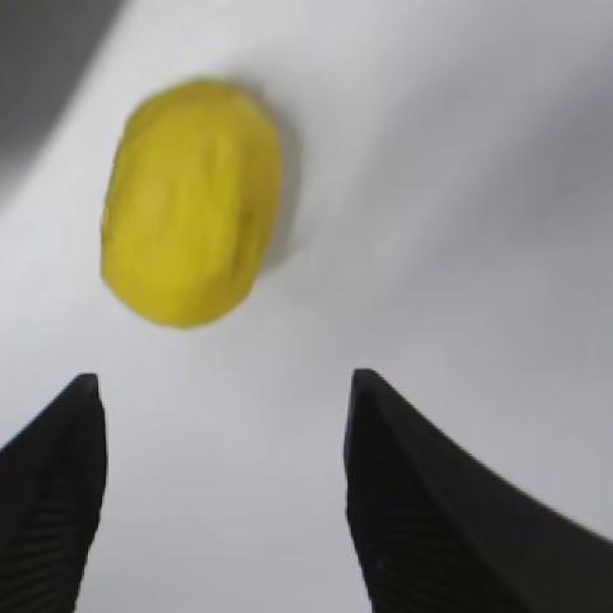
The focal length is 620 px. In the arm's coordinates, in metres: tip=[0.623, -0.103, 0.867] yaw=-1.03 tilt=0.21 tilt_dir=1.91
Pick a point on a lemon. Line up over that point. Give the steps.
Lemon: at (192, 202)
Spot straight below the gripper: (273, 255)
Gap right in the image ≈ -0.018 m
Gap up in the image ≈ 0.026 m
Image right, in the arm's axes = (cos(yaw), sin(yaw)) = (cos(-1.03), sin(-1.03)) = (0.515, -0.857)
Image up, in the arm's axes = (-sin(yaw), cos(yaw)) = (0.857, 0.515)
Move = gap right × image right + gap up × image up = -0.018 × (0.515, -0.857) + 0.026 × (0.857, 0.515) = (0.013, 0.029) m
Target = tip + move = (0.623, -0.103) + (0.013, 0.029) = (0.636, -0.074) m
Length of the move = √(0.013² + 0.029²) = 0.032 m
Already lined up (within 0.02 m)? 0.032 ≥ 0.02, so no
